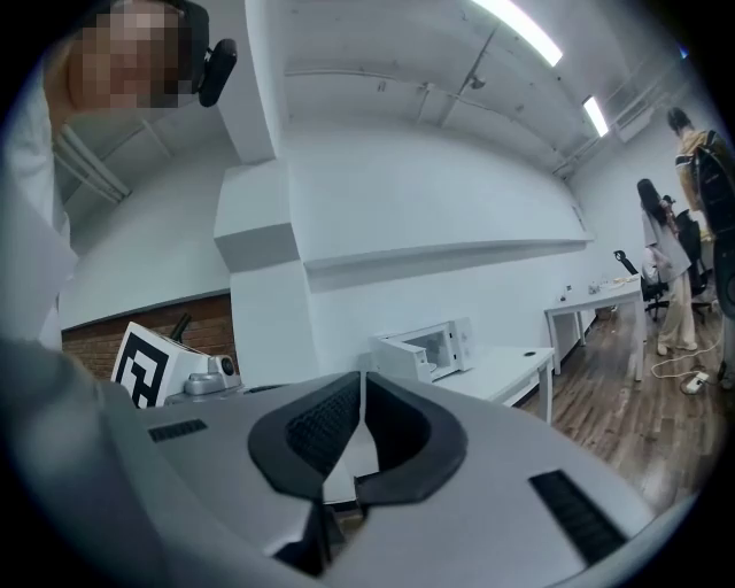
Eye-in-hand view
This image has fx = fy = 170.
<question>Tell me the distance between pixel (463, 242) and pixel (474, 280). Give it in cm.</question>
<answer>Taking depth into account, pixel (463, 242) and pixel (474, 280) are 33.7 cm apart.</answer>
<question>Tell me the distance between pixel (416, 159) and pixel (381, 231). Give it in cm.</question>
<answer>Taking depth into account, pixel (416, 159) and pixel (381, 231) are 86.9 cm apart.</answer>
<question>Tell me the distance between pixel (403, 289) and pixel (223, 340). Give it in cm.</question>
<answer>Taking depth into account, pixel (403, 289) and pixel (223, 340) are 121.1 cm apart.</answer>
